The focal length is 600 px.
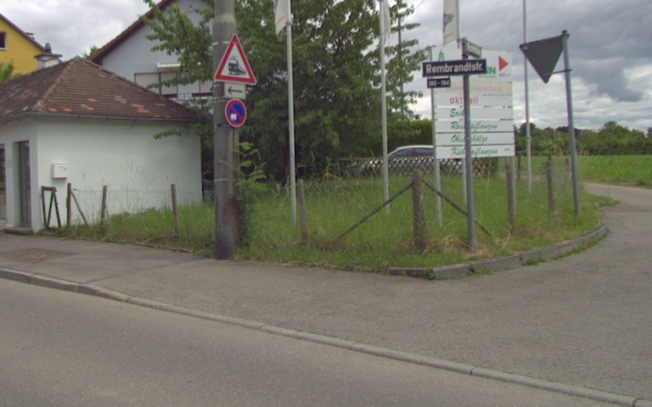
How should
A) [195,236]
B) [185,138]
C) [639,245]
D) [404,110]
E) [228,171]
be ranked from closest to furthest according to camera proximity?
1. [639,245]
2. [195,236]
3. [404,110]
4. [185,138]
5. [228,171]

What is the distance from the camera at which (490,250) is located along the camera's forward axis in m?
8.10

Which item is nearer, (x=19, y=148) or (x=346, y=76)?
(x=19, y=148)

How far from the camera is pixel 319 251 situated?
28.0ft

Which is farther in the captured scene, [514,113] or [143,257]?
[514,113]

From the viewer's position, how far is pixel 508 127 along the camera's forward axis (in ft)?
34.0

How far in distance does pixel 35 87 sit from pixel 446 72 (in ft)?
36.3

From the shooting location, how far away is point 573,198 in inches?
471

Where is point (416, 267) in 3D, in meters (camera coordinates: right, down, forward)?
(1.07, 0.75, 7.60)

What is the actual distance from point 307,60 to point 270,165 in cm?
796

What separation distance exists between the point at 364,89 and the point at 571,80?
4.83m

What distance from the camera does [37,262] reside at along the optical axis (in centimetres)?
900

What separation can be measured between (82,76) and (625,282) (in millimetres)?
13171

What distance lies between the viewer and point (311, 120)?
47.6 ft

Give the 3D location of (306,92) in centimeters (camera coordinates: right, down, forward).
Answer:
(-53, -288, 1590)

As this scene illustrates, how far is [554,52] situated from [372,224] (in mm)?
4198

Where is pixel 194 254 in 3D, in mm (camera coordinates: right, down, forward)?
(-2138, 812, 9575)

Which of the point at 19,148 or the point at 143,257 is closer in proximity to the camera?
the point at 143,257

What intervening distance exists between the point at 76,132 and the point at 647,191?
15721mm

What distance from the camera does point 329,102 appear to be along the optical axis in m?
15.9

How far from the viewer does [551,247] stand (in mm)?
8241

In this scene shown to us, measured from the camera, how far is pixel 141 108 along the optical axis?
49.4ft

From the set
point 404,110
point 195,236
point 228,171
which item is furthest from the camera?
point 228,171
